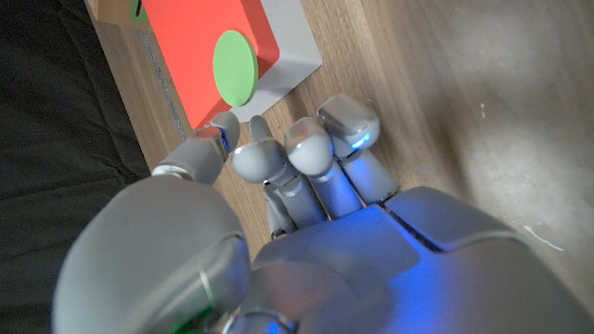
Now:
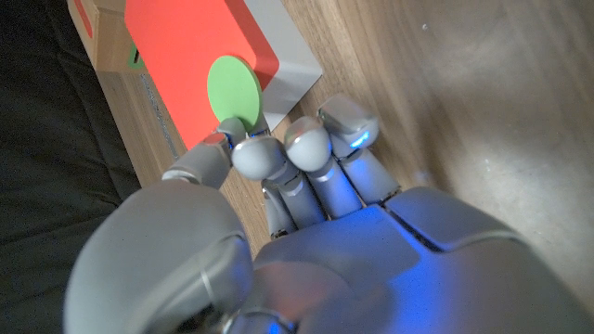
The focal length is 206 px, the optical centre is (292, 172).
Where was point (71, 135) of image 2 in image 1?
[73, 97]
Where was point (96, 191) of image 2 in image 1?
[99, 154]
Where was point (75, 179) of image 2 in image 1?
[78, 141]
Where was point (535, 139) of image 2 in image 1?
[534, 86]
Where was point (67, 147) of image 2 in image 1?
[69, 108]
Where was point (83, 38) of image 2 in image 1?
out of view
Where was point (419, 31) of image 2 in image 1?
out of view
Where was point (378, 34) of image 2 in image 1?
out of view
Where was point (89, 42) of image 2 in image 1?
out of view
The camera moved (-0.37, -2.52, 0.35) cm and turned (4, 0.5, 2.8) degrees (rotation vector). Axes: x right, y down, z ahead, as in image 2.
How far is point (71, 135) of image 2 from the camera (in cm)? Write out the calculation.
In image 1: (73, 97)
Lens distortion: small, but non-square pixels can throw off triangulation
Depth ~ 50.7 cm
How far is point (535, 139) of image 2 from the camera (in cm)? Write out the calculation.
In image 1: (534, 86)
Lens distortion: small, but non-square pixels can throw off triangulation
Depth ~ 11.5 cm
